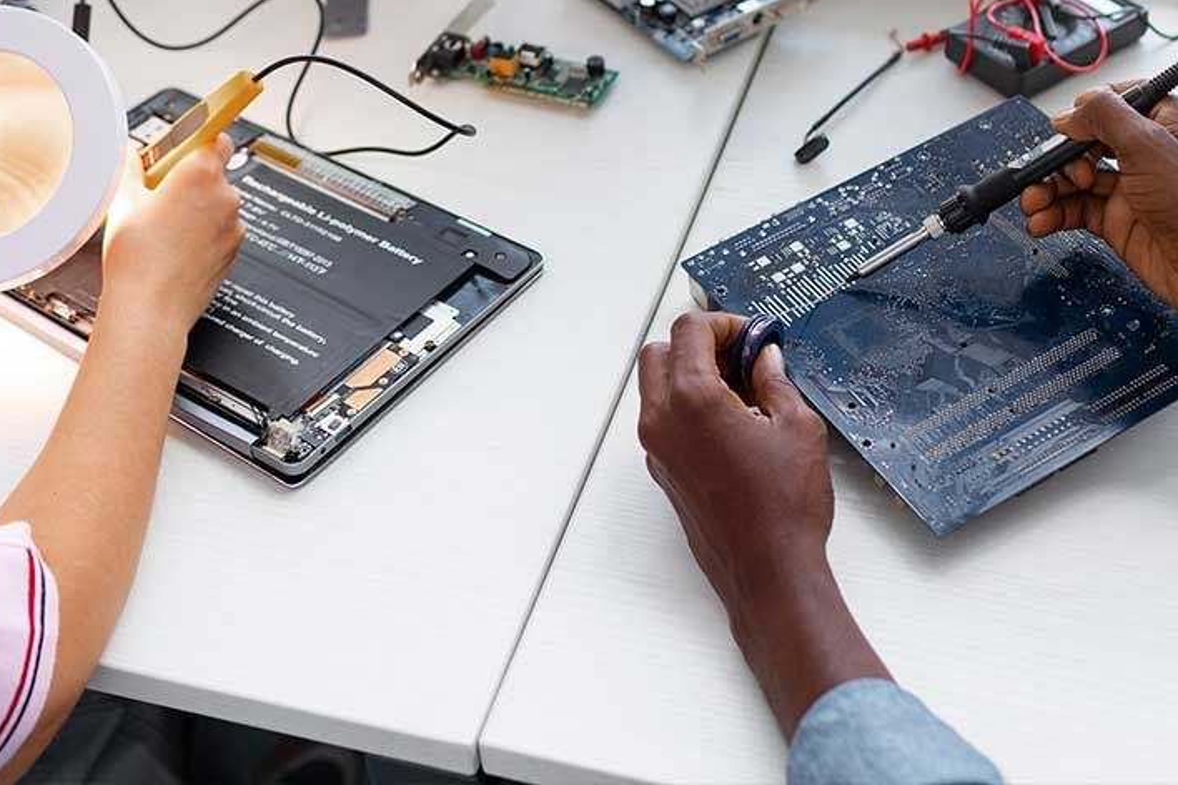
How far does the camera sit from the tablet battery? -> Roughly 1.32 meters.
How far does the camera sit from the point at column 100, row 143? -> Roughly 1.20 meters.
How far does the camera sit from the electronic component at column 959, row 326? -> Roughly 1.26 meters.
